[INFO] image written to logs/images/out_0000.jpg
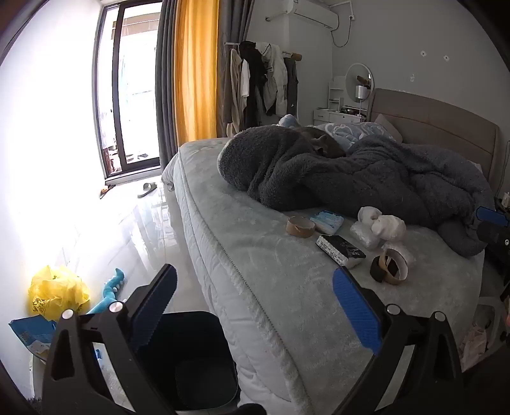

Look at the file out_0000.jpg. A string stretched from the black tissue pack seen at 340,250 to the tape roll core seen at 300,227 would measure 8.9 centimeters.
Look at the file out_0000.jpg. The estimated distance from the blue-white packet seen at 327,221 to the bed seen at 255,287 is 20.3 centimeters.
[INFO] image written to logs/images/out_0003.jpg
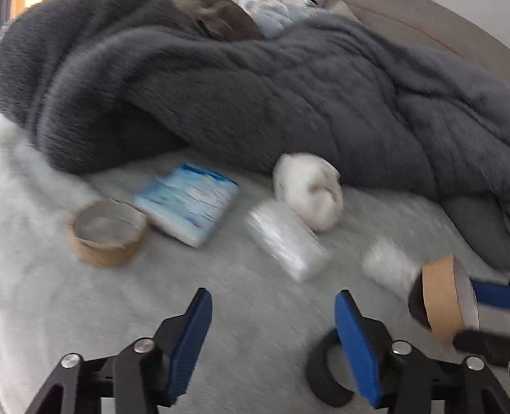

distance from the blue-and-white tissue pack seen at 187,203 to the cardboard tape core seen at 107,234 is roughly 6.4 centimeters
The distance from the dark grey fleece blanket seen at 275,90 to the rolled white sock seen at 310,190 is 11.2 centimeters.
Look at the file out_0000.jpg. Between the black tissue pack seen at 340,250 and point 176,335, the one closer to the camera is the black tissue pack seen at 340,250.
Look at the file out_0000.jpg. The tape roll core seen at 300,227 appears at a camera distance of 34.0 centimeters.
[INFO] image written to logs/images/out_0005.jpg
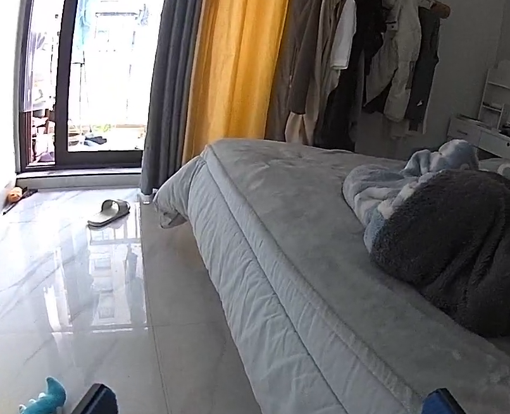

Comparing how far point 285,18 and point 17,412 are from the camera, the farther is point 285,18.
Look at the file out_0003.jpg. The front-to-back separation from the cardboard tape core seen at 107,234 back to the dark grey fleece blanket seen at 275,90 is 8.0 centimeters.
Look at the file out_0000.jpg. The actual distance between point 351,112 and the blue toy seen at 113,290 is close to 274.6 centimeters.
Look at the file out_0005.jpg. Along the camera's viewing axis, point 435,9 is 196.7 centimeters out.
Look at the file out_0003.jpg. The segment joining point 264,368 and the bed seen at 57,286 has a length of 13.4 centimeters.
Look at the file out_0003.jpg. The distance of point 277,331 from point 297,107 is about 19.6 centimeters.
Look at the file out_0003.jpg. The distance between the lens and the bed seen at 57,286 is 12.7 centimeters.
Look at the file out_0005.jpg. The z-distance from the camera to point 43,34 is 179.0 centimeters.
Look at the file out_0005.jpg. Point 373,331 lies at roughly 40.1 centimeters from the camera.
